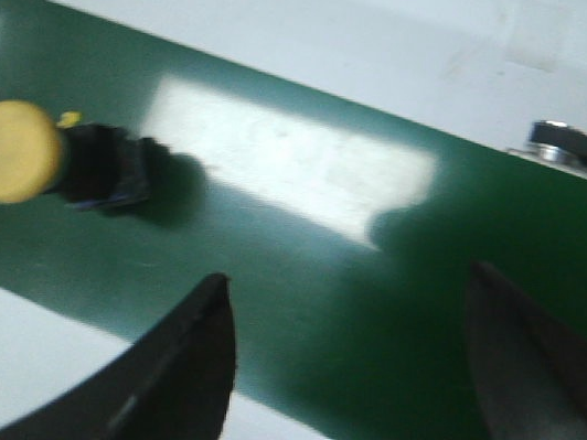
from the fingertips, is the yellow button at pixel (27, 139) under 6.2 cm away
No
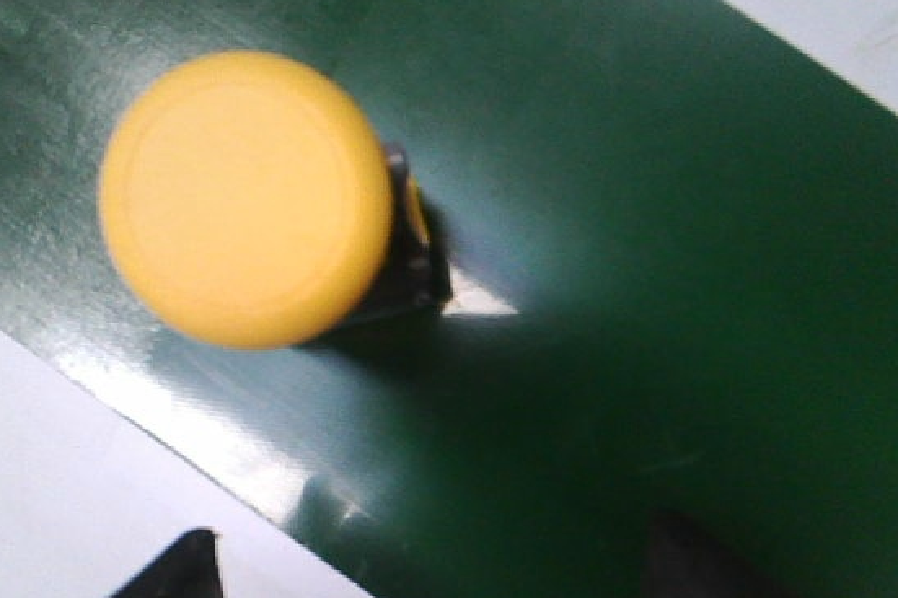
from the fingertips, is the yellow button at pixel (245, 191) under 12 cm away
Yes
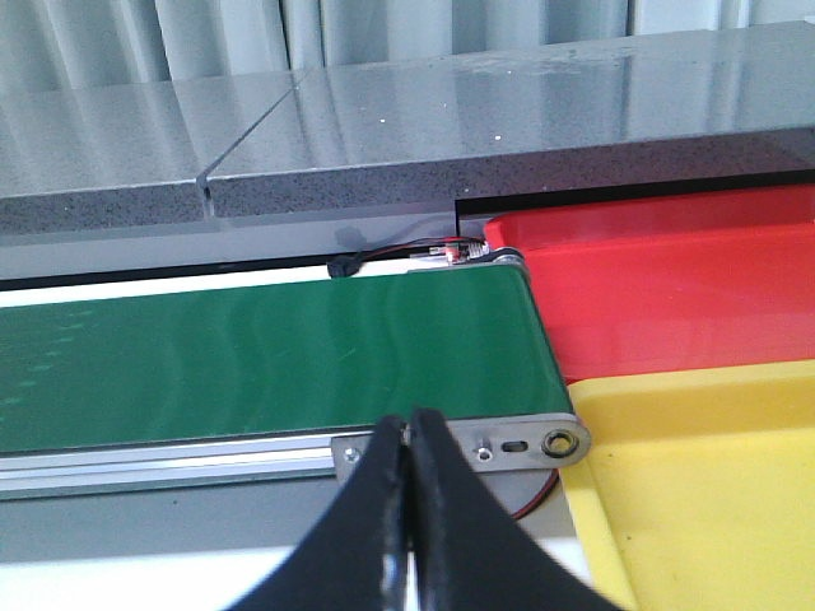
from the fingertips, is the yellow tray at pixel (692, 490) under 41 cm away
Yes
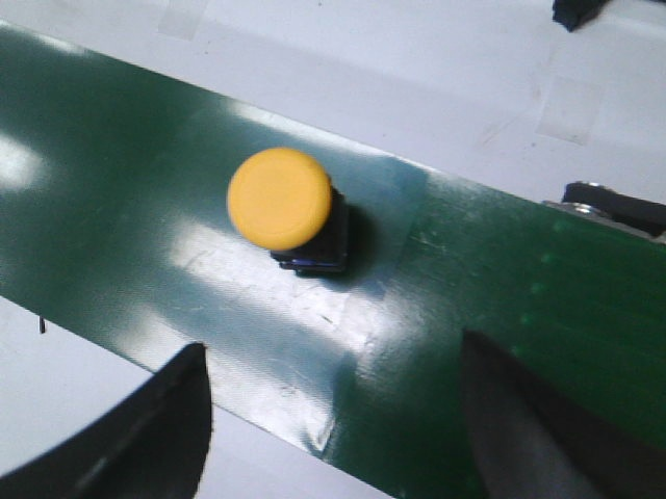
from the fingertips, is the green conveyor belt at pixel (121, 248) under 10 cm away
No
